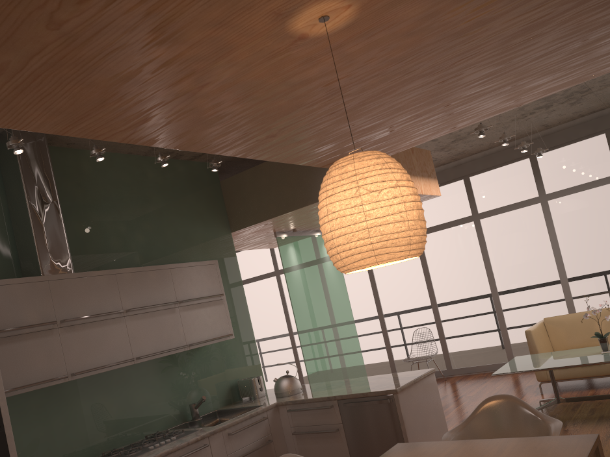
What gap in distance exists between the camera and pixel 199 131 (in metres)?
3.37

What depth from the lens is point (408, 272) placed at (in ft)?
32.2

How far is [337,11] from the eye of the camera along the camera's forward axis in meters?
2.38

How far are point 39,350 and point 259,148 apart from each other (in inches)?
78.6

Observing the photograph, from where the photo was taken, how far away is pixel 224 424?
174 inches

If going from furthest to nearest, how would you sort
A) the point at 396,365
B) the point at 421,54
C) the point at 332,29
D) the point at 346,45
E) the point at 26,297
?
the point at 396,365 → the point at 26,297 → the point at 421,54 → the point at 346,45 → the point at 332,29

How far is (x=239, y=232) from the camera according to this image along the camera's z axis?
6299mm

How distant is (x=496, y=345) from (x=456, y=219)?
6.82 feet

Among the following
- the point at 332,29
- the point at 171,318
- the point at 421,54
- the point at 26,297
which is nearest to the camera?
the point at 332,29

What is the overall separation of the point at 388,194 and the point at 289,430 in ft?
11.1

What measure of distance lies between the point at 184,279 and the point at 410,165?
2.98 metres

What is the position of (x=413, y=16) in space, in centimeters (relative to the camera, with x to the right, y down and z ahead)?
(47, -92, 259)

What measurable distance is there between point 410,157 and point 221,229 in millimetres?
2282

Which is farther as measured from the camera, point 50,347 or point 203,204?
point 203,204

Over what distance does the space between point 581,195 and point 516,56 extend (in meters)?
5.62

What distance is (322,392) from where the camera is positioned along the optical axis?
195 inches

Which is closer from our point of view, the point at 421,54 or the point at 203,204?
the point at 421,54

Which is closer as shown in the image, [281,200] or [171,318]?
[171,318]

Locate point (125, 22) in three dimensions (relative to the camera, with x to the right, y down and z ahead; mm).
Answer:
(-635, -728, 2091)

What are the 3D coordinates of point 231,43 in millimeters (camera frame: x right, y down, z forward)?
(-304, -758, 2433)

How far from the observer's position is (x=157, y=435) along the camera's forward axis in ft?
14.7

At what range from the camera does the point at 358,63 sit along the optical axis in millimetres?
2945

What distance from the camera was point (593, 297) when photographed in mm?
8197
